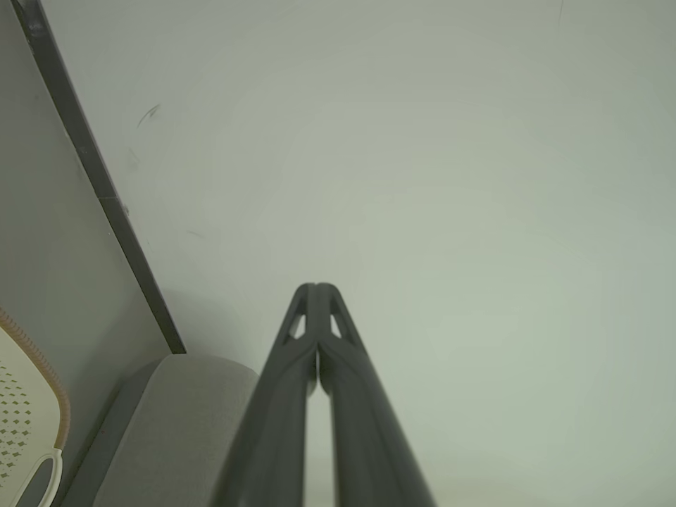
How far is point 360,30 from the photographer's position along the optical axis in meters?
0.603

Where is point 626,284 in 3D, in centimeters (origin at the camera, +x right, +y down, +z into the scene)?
(72.9, 7.8, 86.5)

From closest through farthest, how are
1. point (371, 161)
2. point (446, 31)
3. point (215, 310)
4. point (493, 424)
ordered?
point (446, 31)
point (371, 161)
point (215, 310)
point (493, 424)

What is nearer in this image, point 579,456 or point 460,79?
point 460,79

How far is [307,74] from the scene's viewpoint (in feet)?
2.067

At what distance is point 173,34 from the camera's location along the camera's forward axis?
579 mm

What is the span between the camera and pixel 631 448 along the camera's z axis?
1.110 meters

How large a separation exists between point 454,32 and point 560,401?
1089 mm

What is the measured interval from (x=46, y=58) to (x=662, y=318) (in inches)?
59.39

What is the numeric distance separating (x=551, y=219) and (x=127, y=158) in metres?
0.913

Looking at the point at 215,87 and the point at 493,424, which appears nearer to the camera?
the point at 215,87

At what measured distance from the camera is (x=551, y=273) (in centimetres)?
84.1

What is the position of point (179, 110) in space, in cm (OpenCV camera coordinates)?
(-30.0, -27.1, 63.8)

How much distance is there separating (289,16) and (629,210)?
81.3 centimetres

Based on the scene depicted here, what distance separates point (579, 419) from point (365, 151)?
1131 millimetres

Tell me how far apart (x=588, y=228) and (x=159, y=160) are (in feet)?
3.108

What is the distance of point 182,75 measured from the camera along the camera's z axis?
0.611 m

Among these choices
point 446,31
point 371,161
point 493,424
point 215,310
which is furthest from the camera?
point 493,424

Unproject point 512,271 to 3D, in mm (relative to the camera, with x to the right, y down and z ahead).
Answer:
(423, 44, 837)

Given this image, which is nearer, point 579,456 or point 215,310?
point 215,310

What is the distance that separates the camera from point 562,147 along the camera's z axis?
69.5cm

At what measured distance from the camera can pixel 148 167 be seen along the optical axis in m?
0.685

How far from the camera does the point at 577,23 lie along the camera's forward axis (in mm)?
589
